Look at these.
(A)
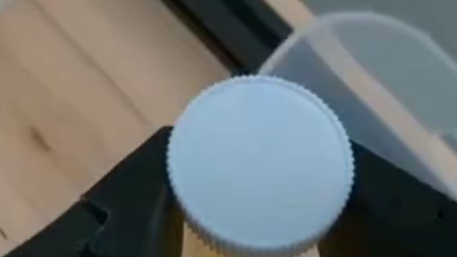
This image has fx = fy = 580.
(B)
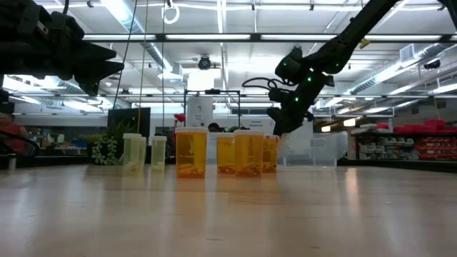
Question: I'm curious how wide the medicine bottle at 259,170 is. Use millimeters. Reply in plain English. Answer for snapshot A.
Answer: Approximately 25 millimetres.

